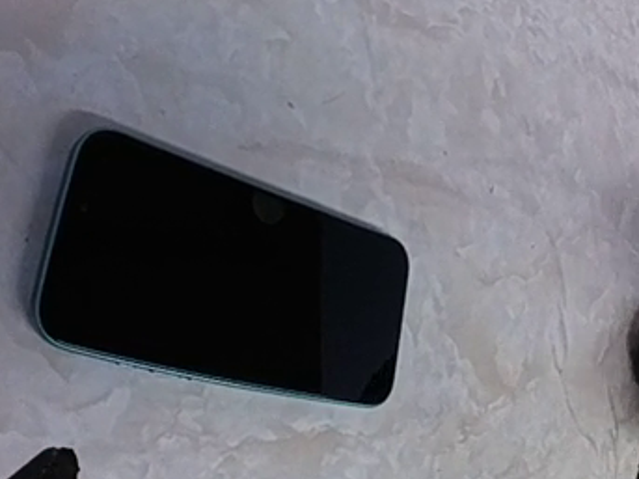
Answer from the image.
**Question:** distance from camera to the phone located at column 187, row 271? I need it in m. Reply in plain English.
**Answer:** The distance from the camera to the phone located at column 187, row 271 is 0.209 metres.

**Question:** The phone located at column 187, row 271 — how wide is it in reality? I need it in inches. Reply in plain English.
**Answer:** The phone located at column 187, row 271 is roughly 2.8 inches across.

